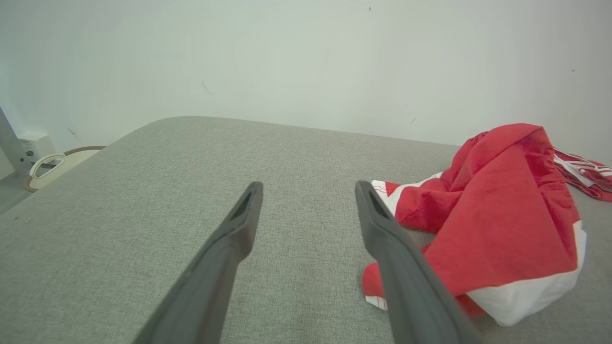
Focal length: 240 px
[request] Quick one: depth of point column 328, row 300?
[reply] approximately 17.8 centimetres
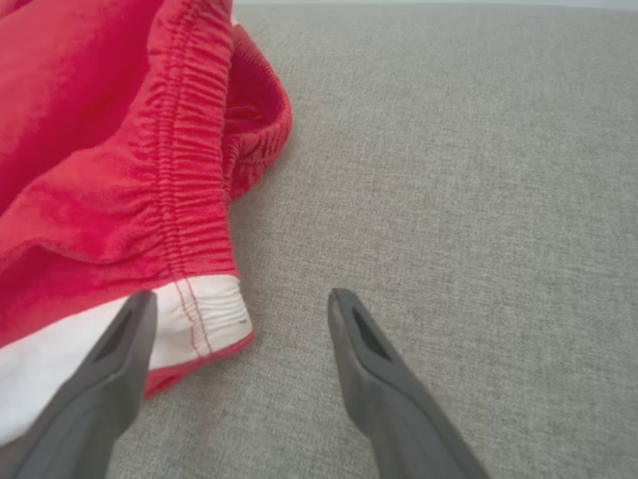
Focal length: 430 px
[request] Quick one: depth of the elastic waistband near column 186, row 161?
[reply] approximately 10.7 centimetres
